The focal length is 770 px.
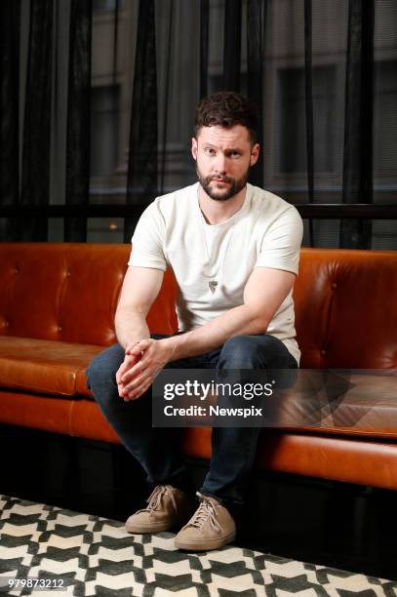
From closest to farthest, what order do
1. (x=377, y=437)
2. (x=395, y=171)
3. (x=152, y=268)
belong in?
(x=377, y=437) < (x=152, y=268) < (x=395, y=171)

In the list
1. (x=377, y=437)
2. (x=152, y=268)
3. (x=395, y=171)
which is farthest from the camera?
(x=395, y=171)

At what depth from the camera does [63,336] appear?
3006mm

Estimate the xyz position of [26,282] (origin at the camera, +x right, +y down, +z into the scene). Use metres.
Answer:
(-0.70, -0.07, 3.13)

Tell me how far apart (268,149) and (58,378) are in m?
1.25

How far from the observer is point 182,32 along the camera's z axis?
3166 mm

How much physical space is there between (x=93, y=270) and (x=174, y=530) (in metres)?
1.19

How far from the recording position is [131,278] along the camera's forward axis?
2.25 m

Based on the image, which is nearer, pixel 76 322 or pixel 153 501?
pixel 153 501

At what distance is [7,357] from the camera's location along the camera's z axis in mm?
2494

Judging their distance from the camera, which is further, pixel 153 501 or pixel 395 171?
pixel 395 171

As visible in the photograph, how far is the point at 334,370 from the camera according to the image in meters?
2.40

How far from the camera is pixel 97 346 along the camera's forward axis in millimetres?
2797

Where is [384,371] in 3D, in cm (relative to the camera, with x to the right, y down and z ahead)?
(58, 22, 238)

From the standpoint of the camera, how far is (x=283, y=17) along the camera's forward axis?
293 cm

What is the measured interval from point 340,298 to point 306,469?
0.72 metres

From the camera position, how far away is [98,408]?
2287 mm

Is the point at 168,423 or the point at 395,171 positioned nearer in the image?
the point at 168,423

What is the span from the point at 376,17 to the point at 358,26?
7 cm

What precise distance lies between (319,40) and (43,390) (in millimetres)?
1626

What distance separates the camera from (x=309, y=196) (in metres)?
2.88

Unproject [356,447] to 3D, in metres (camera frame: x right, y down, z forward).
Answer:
(0.39, 0.37, 1.91)

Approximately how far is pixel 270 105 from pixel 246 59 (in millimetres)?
218
